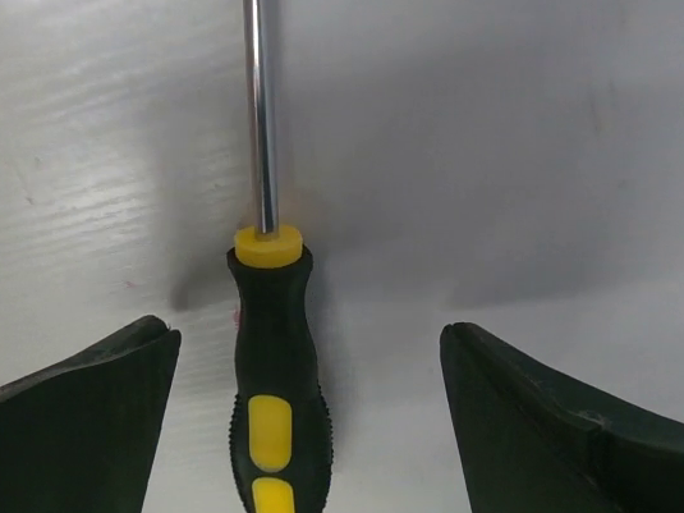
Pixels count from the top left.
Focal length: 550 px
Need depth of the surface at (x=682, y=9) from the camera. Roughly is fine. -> Approx. 129 mm.
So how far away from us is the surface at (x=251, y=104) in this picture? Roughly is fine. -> Approx. 132 mm.
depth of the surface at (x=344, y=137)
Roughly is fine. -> Approx. 139 mm.
